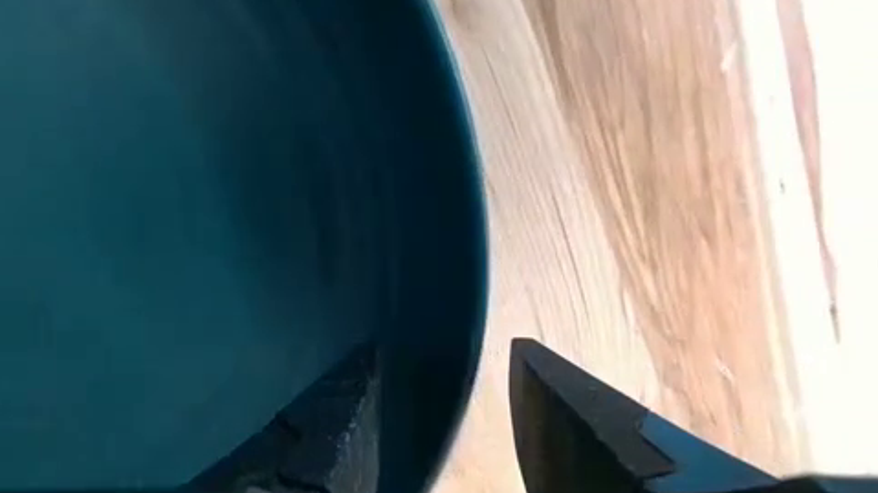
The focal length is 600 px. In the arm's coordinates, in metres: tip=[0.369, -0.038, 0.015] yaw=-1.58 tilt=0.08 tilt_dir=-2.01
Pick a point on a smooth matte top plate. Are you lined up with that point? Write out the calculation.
Smooth matte top plate: at (136, 197)
Where the gripper would land: (438, 331)
Error right in the image ≈ -0.059 m
Error up in the image ≈ 0.026 m
Image right, in the arm's axes = (cos(yaw), sin(yaw)) = (cos(-1.58), sin(-1.58)) = (-0.009, -1.000)
Image up, in the arm's axes = (-sin(yaw), cos(yaw)) = (1.000, -0.009)
Move = error right · image right + error up · image up = -0.059 · (-0.009, -1.000) + 0.026 · (1.000, -0.009) = (0.027, 0.059) m
Goal = tip + move = (0.369, -0.038) + (0.027, 0.059) = (0.396, 0.021) m
Distance to move = √(0.027² + 0.059²) = 0.065 m
Lined up (within 0.02 m)? 0.065 ≥ 0.02, so no
